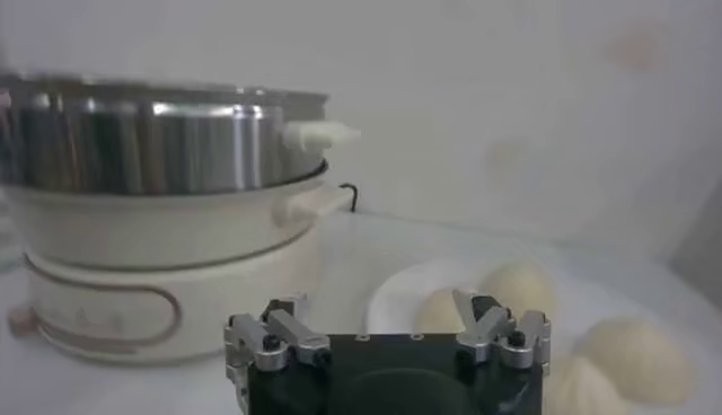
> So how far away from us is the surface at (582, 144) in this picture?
Its depth is about 56.3 cm.
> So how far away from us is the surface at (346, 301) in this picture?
Its depth is about 37.8 cm.
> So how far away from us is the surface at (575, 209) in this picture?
Its depth is about 59.1 cm.
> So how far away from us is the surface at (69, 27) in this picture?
Its depth is about 79.2 cm.
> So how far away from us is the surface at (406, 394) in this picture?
Its depth is about 12.6 cm.
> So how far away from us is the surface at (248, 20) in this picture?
Its depth is about 67.2 cm.
